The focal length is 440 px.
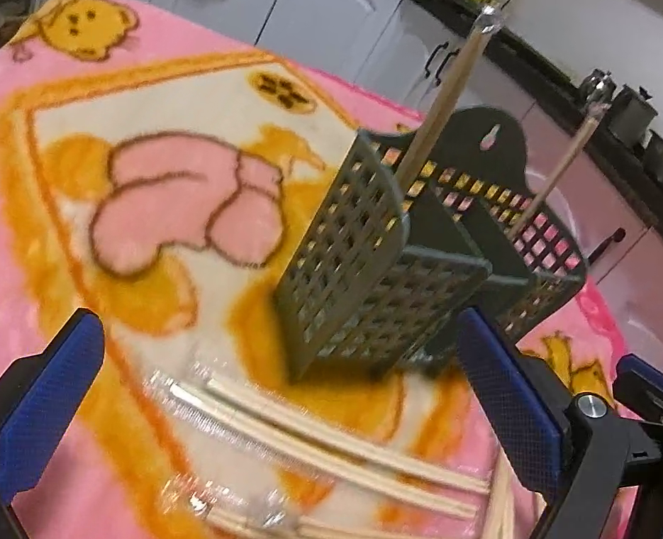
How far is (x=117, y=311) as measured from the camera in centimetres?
21.1

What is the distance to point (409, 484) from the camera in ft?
0.761

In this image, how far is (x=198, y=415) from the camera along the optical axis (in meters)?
0.200

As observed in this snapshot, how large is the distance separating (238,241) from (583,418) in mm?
252

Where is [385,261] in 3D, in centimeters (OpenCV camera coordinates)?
(2.3, -0.3, 18.4)

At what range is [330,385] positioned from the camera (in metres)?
0.253

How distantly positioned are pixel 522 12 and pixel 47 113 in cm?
187.6

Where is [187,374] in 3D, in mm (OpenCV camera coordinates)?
(-71, 55, 211)

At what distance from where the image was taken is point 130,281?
22.7cm

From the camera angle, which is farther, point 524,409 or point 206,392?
point 206,392

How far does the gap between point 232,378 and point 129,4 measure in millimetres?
501

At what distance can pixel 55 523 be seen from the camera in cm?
13.0

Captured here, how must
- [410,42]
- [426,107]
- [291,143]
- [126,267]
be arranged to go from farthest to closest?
[410,42]
[426,107]
[291,143]
[126,267]

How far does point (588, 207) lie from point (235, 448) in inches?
28.22

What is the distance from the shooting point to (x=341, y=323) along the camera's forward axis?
212 millimetres

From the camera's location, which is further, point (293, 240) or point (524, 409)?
point (293, 240)

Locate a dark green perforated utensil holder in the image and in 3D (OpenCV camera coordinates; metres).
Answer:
[381, 271], at (0.021, 0.001, 0.187)

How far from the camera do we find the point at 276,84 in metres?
0.497
